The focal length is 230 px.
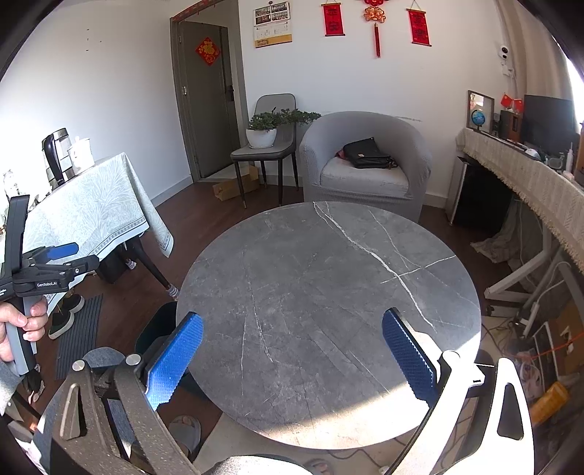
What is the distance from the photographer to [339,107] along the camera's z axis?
1.400 metres

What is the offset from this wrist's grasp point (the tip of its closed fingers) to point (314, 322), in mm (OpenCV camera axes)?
(28, 59, 140)

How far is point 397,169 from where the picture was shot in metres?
1.172

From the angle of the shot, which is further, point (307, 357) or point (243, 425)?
point (307, 357)

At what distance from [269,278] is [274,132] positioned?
4.542ft

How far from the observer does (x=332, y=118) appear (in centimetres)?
130.2

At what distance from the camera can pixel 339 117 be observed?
1316 millimetres

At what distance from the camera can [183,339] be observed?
8.9cm

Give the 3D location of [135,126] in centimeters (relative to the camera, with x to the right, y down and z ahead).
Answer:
(-144.2, -110.3, 147.2)

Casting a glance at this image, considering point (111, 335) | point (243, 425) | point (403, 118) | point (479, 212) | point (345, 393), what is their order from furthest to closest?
1. point (403, 118)
2. point (479, 212)
3. point (111, 335)
4. point (345, 393)
5. point (243, 425)

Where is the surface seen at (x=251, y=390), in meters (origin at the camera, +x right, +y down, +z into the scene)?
(-0.043, 0.154, 0.200)

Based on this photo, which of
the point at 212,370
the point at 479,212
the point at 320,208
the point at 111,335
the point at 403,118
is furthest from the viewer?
the point at 403,118

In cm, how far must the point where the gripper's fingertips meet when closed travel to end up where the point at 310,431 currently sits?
14.7

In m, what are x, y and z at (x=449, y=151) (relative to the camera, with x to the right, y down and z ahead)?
(1.178, -0.705, 1.249)

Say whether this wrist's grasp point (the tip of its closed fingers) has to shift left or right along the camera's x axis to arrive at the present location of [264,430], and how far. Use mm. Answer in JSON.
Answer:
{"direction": "left", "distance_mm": 28}

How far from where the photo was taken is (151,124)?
1623 mm

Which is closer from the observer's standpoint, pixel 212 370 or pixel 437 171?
pixel 212 370

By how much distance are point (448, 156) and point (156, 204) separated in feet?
8.672

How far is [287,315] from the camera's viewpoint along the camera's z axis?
28.0 cm

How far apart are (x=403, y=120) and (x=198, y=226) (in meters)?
1.685

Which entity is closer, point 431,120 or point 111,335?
point 111,335

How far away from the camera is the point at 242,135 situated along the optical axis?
2.793 m

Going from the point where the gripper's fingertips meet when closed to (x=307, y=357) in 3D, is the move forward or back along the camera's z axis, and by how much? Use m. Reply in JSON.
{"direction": "forward", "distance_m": 0.102}

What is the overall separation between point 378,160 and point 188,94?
2091 millimetres

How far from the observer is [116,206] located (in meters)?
0.564

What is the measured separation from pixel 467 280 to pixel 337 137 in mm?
1315

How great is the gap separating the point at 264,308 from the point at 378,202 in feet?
3.297
